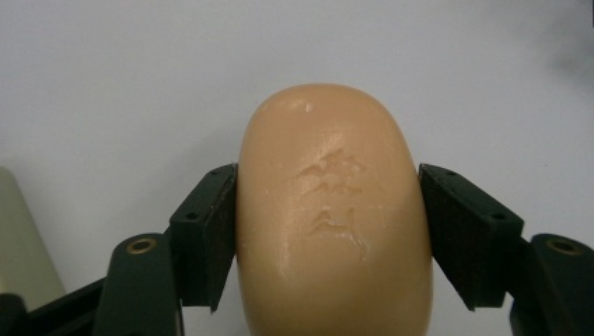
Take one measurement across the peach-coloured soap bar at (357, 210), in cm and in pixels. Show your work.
Real size ≈ 5.2 cm
Opposite edges: (237, 210), (423, 210)
Apparent size = 423 − 237 = 186 px
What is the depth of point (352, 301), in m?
0.072
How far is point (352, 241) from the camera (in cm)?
7.5
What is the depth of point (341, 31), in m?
0.213
